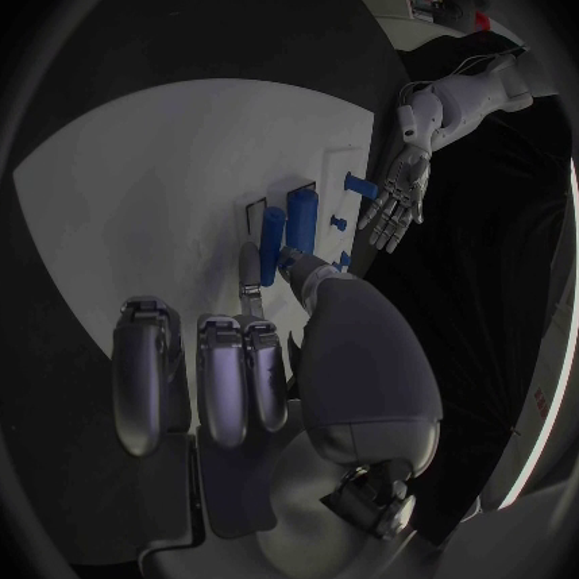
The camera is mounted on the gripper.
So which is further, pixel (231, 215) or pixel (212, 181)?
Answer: Pixel (231, 215)
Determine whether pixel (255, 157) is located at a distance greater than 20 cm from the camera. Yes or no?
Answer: No
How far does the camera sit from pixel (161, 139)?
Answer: 6.6 cm
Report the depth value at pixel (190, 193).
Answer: 9.1 cm
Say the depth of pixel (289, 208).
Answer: 13.7 cm
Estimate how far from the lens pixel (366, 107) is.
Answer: 20.3 cm
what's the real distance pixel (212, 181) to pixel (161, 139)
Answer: 3.7 cm
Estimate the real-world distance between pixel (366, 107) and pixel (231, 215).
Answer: 24.5 cm
